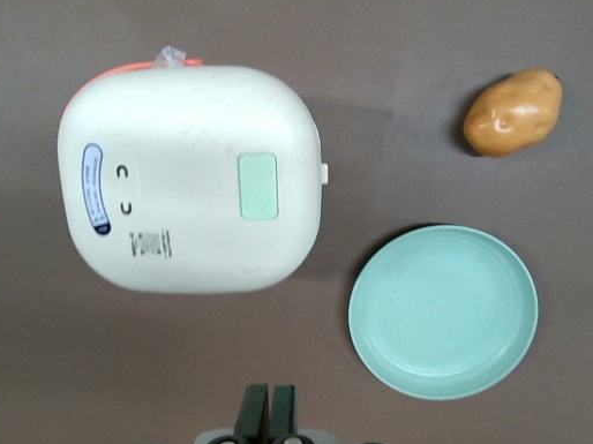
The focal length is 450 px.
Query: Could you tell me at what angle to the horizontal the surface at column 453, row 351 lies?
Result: 4 degrees
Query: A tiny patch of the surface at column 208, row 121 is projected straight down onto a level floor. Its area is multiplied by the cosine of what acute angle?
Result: 4 degrees
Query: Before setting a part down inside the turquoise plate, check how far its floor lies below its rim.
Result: 1.6 centimeters
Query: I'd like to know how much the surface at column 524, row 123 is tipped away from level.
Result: 10 degrees
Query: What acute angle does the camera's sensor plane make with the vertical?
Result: 79 degrees
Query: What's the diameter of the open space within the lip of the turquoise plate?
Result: 18.5 centimeters
